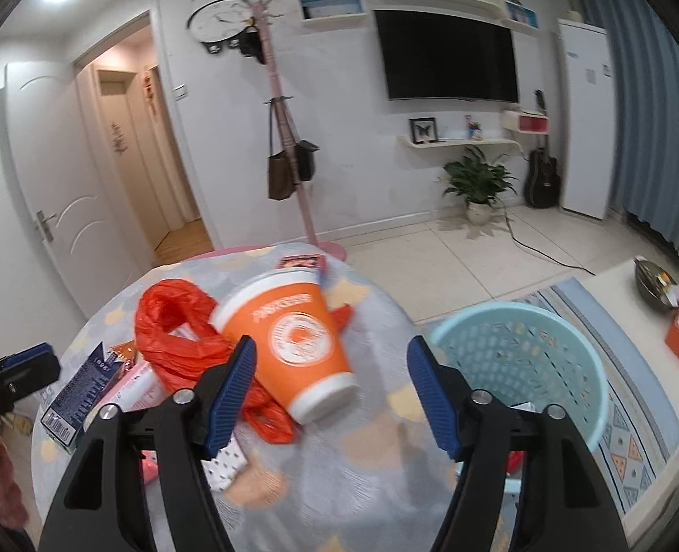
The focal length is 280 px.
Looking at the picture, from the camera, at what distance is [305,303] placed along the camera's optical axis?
0.213 metres

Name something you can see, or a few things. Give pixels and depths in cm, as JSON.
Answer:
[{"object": "basket", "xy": [521, 364], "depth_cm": 37.1}, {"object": "littered table", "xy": [380, 432], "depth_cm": 17.9}]

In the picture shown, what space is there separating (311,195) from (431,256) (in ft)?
2.804

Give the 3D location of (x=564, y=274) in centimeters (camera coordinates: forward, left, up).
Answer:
(125.8, -134.6, 0.8)

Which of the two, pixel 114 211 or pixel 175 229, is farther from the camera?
pixel 175 229

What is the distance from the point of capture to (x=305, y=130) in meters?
1.514

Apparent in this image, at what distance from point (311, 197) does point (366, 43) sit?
110.0 cm

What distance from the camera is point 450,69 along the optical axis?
4.310 ft

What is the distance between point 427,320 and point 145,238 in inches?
96.61

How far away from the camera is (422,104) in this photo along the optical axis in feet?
4.923

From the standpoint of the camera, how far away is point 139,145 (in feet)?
7.560

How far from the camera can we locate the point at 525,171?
1832mm

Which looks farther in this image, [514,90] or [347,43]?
[514,90]

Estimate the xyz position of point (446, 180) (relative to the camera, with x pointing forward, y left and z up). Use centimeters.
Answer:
(181.8, -77.2, 68.3)

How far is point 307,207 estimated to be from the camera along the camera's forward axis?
158.3 cm

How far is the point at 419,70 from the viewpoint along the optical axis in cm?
131.5

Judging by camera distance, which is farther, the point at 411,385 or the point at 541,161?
the point at 541,161

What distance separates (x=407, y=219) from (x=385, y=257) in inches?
17.27
